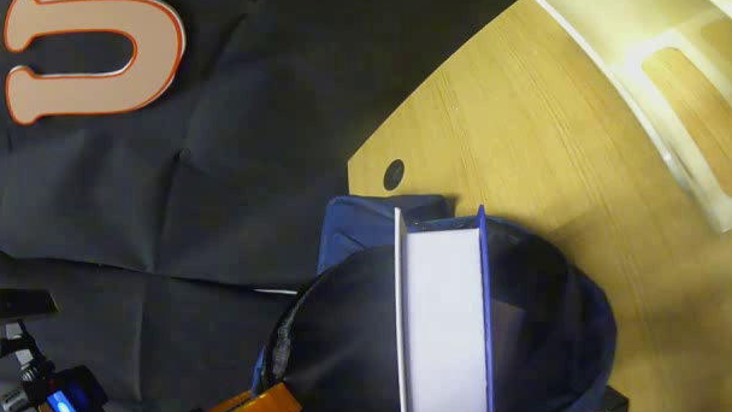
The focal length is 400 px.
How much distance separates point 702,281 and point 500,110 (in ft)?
1.05

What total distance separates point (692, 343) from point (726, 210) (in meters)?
0.12

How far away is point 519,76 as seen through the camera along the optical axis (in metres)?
0.43

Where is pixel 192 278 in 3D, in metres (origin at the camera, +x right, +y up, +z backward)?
(-0.388, -0.163, -0.782)

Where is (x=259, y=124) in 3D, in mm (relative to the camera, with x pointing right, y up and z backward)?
(-171, 149, -593)

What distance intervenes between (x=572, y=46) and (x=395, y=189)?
34.8cm

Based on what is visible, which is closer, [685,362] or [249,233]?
[685,362]

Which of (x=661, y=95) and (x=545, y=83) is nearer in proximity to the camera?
(x=661, y=95)

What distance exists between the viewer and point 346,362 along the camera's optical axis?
0.24 metres

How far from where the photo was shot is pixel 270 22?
436 mm

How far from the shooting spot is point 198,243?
2.398ft

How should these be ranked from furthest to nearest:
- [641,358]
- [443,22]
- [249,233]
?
[249,233], [443,22], [641,358]

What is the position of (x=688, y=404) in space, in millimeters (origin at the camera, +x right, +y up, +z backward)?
(238, -161, -178)

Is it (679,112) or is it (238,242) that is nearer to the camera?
(679,112)

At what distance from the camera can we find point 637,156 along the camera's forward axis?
10.94 inches

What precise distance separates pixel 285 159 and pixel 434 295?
58.0cm

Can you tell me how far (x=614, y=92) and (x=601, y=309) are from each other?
0.24 m

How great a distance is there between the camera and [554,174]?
0.35 m

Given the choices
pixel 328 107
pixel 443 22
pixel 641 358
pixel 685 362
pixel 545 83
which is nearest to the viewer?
pixel 685 362

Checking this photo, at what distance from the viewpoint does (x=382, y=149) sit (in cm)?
66.3

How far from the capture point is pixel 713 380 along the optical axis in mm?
168

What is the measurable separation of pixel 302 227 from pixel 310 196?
0.08 metres

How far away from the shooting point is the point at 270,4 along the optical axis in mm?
407
